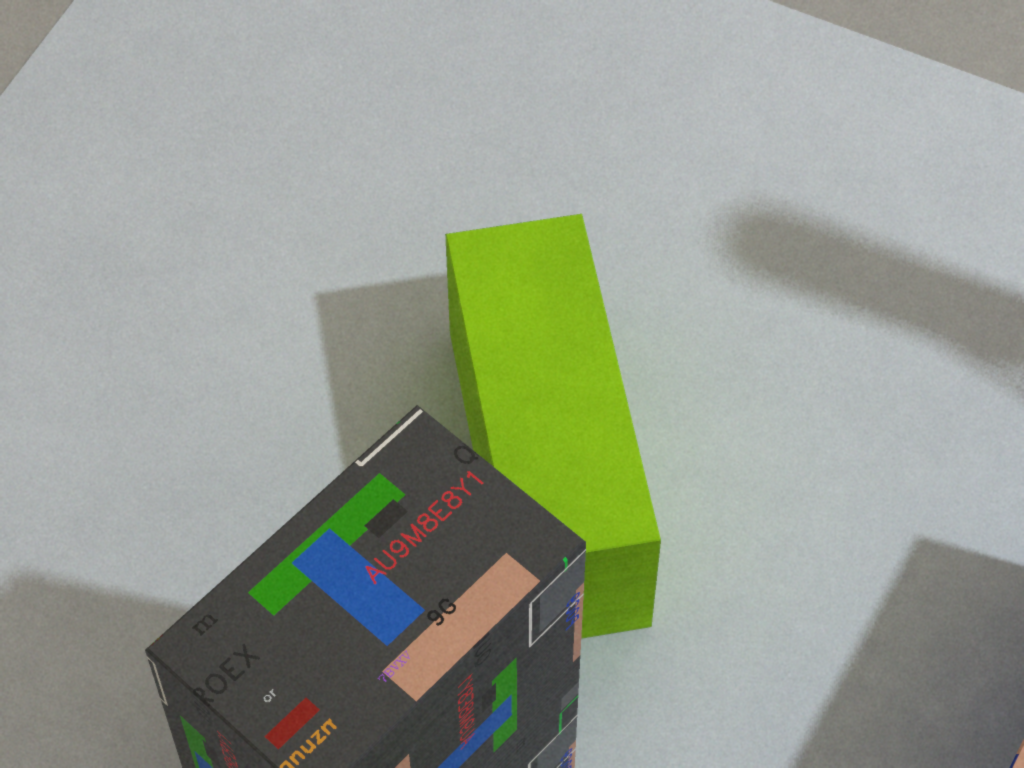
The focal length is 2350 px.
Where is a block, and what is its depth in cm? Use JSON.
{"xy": [555, 401], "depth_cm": 75.2}
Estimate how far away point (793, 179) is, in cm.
87.5
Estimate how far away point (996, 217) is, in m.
0.866
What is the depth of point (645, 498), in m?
0.733
